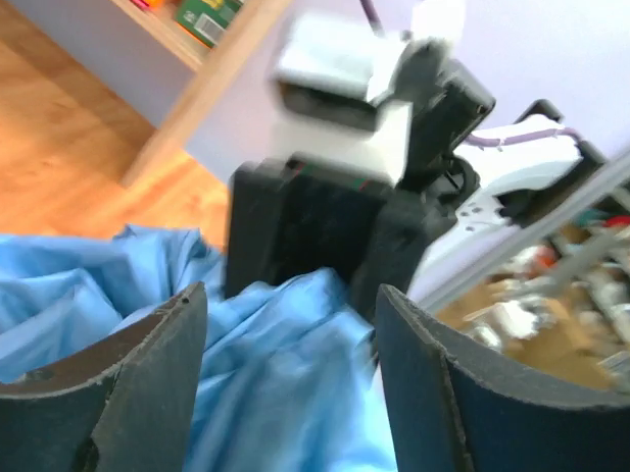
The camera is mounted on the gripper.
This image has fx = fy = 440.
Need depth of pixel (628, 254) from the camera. Roughly 4.137m.
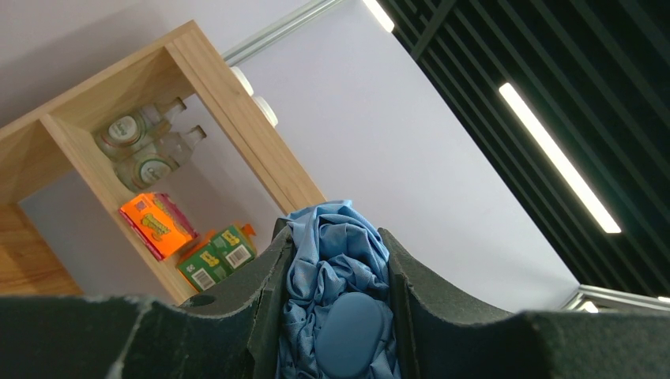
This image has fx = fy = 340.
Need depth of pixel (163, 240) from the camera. Roughly 0.532m.
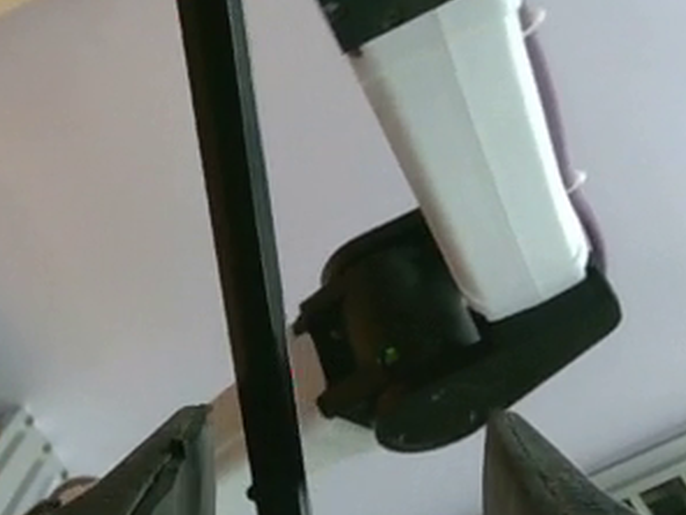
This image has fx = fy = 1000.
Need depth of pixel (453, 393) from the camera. Roughly 0.444m.
